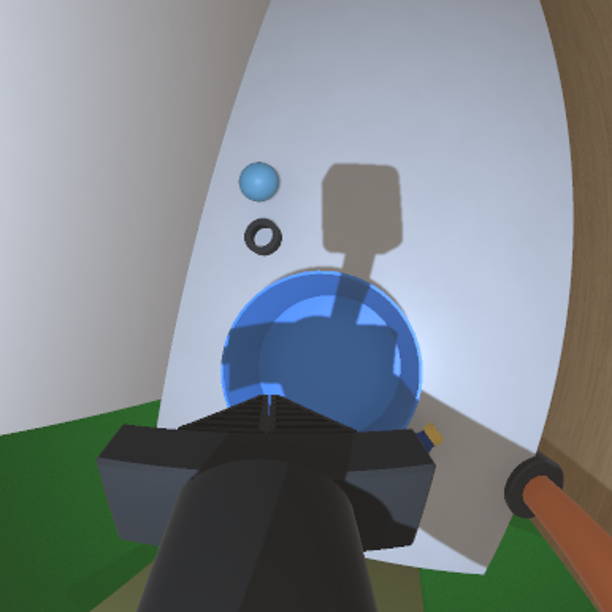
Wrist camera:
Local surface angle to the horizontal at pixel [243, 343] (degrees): 80 degrees
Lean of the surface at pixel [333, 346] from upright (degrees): 90 degrees
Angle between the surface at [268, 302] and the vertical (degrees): 10 degrees
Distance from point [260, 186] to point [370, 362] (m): 0.27 metres
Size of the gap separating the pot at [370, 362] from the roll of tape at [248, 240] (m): 0.07 metres
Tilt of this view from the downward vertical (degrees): 12 degrees
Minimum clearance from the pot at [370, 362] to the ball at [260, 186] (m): 0.14 metres
